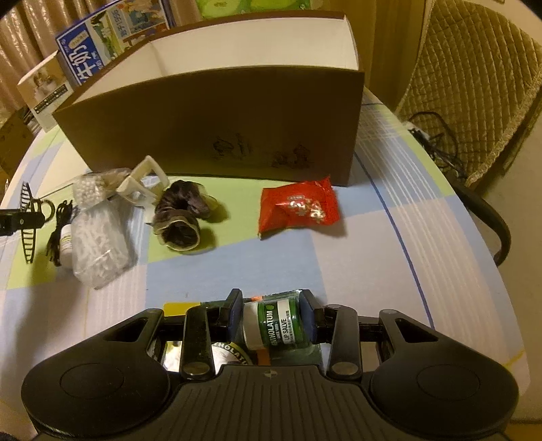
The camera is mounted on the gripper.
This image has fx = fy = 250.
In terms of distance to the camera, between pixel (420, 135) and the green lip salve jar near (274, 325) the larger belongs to pixel (420, 135).
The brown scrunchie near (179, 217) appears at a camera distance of 184 mm.
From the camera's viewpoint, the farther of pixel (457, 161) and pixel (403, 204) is pixel (457, 161).
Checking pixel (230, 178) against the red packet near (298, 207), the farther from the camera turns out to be pixel (230, 178).
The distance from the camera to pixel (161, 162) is 250 mm.
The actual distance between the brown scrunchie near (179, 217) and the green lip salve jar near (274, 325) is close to 110 mm.
